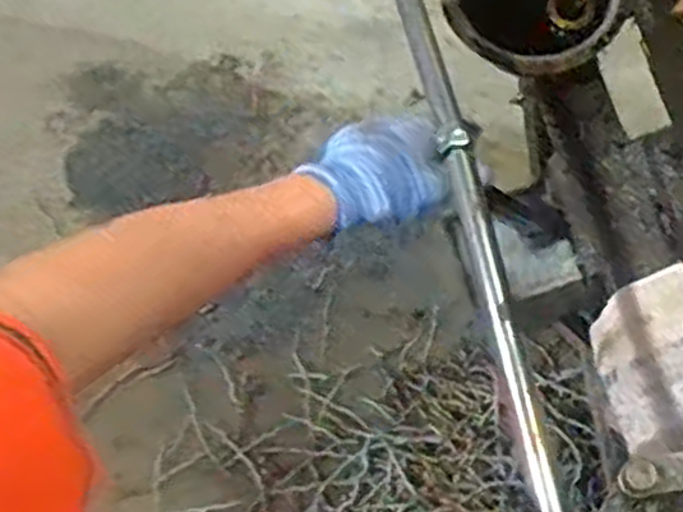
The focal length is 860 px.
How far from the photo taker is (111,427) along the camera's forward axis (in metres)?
1.403

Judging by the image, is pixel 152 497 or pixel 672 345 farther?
pixel 152 497

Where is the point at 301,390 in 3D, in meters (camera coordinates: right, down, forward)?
(-0.052, 0.206, 1.379)

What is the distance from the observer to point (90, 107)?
166.4 cm

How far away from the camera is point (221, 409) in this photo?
1396 millimetres

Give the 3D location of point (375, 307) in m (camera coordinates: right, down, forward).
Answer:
(0.060, 0.082, 1.408)

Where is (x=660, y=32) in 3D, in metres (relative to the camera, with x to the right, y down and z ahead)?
(0.221, -0.158, 0.579)

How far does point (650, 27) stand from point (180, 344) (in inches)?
39.66

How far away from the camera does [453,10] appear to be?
25.66 inches

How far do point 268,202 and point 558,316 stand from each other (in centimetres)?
85.2

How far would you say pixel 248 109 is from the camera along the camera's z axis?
162.5 centimetres

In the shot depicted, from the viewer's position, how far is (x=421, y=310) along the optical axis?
137.9cm

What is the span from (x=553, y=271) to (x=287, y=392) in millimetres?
786

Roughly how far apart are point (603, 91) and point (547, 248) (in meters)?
0.131

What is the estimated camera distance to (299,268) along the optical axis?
56.87 inches

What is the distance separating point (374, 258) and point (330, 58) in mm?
390

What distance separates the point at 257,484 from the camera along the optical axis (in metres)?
1.346

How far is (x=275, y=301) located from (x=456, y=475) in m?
0.408

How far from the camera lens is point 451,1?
65.0 centimetres
